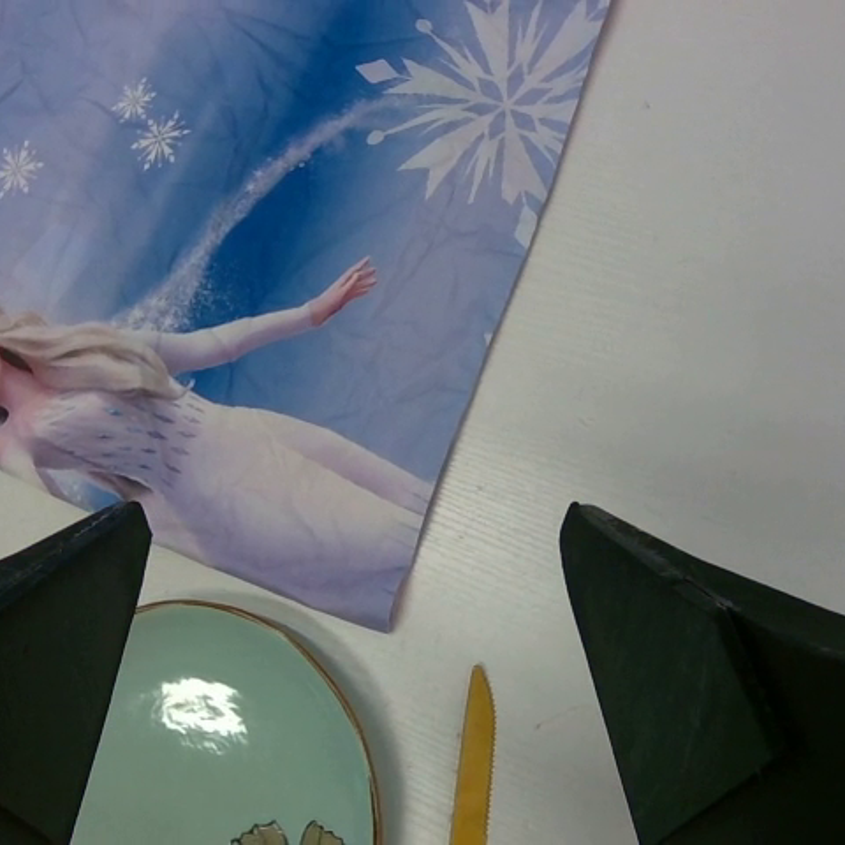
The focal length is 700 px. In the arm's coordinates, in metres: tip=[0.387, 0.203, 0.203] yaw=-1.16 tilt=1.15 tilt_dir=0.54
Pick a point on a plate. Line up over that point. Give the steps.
Plate: at (233, 743)
Spot straight below the gripper: (468, 573)
Offset right in the picture ≈ -0.120 m
Offset up in the picture ≈ -0.082 m
Picture right, in the arm's axes = (cos(yaw), sin(yaw)) = (cos(-1.16), sin(-1.16)) = (0.399, -0.917)
Picture up, in the arm's axes = (-sin(yaw), cos(yaw)) = (0.917, 0.399)
Move = offset right * picture right + offset up * picture up = -0.120 * (0.399, -0.917) + (-0.082) * (0.917, 0.399) = (-0.123, 0.077) m
New position = tip + move = (0.387, 0.203) + (-0.123, 0.077) = (0.264, 0.280) m
Length of the move = sqrt((-0.123)^2 + 0.077^2) = 0.145 m
Lined up before moving (within 0.02 m)? 0.145 >= 0.02, so no
